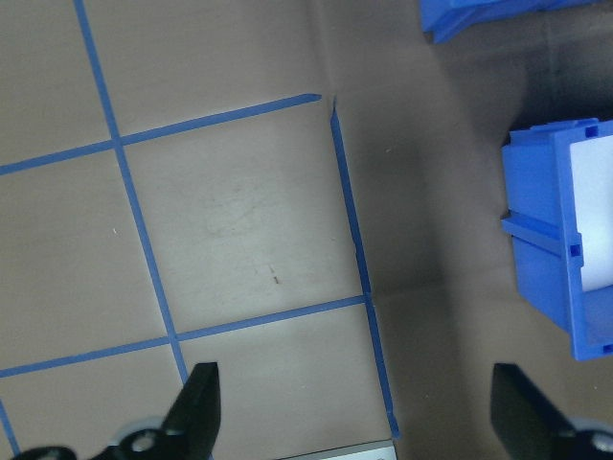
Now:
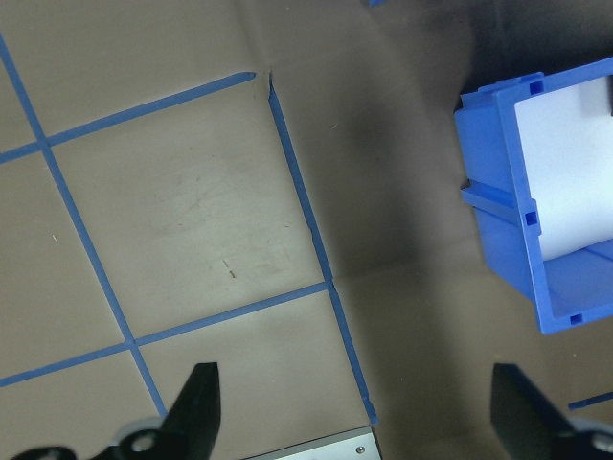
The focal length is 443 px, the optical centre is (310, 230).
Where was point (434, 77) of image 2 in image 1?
[485, 113]
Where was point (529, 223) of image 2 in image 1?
[572, 255]
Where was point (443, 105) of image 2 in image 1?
[492, 140]
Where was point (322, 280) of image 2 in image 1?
[360, 293]
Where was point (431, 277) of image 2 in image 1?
[465, 300]
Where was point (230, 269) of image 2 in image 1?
[275, 275]
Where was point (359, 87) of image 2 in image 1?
[415, 116]
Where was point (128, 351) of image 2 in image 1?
[169, 345]
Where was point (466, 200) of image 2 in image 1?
[506, 229]
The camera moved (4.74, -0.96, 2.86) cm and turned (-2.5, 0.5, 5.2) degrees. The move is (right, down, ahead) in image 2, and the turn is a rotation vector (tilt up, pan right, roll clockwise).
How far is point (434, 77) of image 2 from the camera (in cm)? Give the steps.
In image 1: (485, 113)
Lens distortion: small
Without the rotation = (485, 113) rotated by (2.5, -0.5, -5.2) degrees = (471, 77)
Disparity in x = 471 − 434 = 37 px
Pixels from centre = 471 − 310 = 161 px
Depth = (focal length × move right − pixels from centre × move ahead) / disparity = (443 × 4.74 − 161 × 2.86) / 37 = (2099.82 − 460.46) / 37 = 1639.36 / 37 = 44.3 cm
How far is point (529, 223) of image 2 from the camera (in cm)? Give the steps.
In image 1: (572, 255)
Lens distortion: small
Without the rotation = (572, 255) rotated by (2.5, -0.5, -5.2) degrees = (567, 212)
Disparity in x = 567 − 529 = 38 px
Pixels from centre = 567 − 310 = 257 px
Depth = (focal length × move right − pixels from centre × move ahead) / disparity = (443 × 4.74 − 257 × 2.86) / 38 = (2099.82 − 735.02) / 38 = 1364.8 / 38 = 35.9 cm
